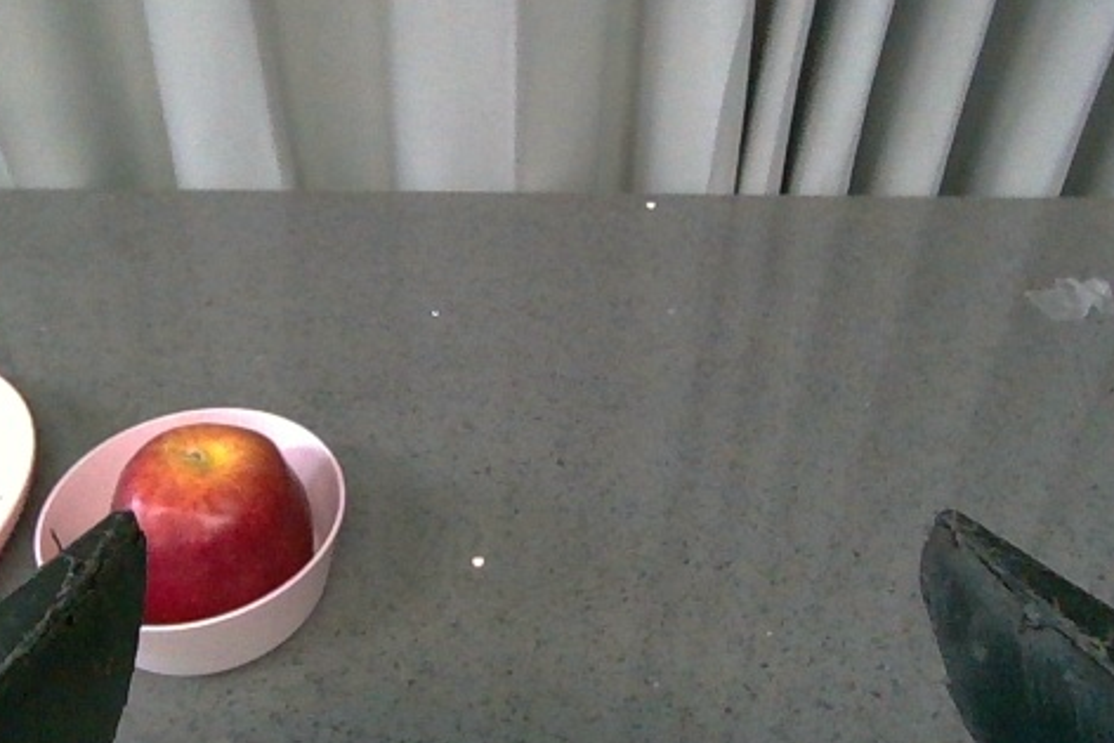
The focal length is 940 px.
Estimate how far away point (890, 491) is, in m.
0.443
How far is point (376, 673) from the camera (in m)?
0.357
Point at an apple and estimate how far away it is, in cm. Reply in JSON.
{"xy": [211, 491], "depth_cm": 34.3}
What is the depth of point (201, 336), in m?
0.558
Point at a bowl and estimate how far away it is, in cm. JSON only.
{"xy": [215, 645], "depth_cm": 34.6}
